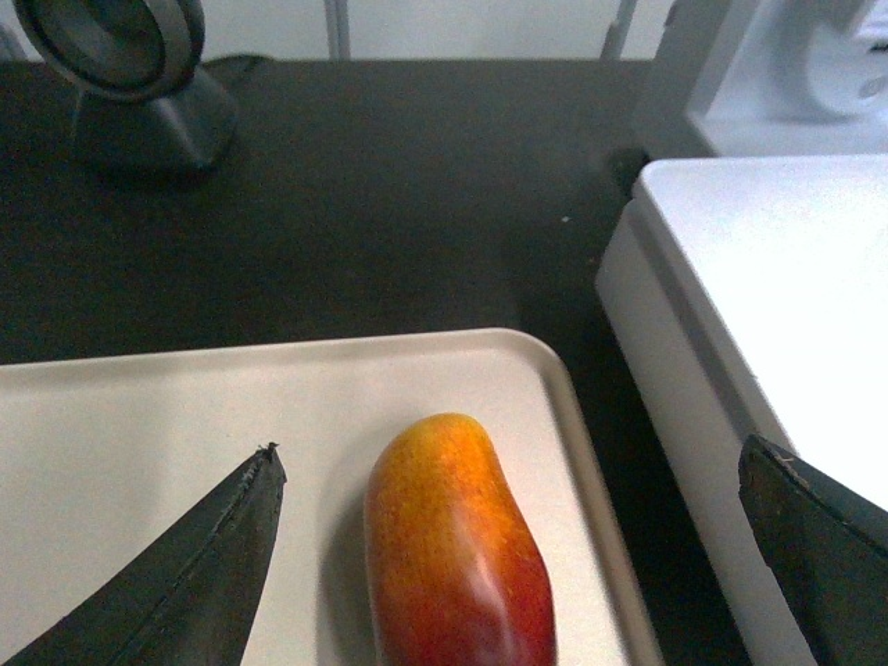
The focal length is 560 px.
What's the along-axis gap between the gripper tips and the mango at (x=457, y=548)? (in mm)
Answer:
42
